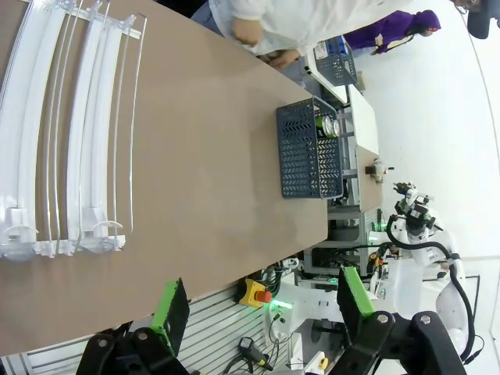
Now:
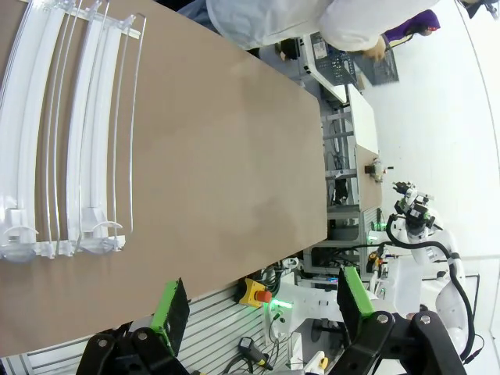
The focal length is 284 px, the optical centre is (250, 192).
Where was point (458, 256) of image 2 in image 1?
[458, 257]
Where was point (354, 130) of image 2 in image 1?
[354, 130]
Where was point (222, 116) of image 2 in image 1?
[222, 116]
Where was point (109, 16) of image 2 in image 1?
[110, 16]
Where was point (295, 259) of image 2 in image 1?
[295, 260]
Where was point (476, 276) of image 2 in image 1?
[477, 277]
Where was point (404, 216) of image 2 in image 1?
[404, 216]
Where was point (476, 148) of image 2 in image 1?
[476, 148]
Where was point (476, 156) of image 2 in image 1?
[477, 157]
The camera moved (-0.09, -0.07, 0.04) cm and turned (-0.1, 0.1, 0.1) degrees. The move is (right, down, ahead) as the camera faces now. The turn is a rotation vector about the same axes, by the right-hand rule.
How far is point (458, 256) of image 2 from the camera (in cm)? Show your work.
Same point in image 1: (458, 257)
Lens distortion: too large to triangulate
Depth ≈ 78.0 cm
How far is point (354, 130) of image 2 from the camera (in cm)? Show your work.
Same point in image 1: (354, 130)
Lens distortion: too large to triangulate
Depth ≈ 227.2 cm
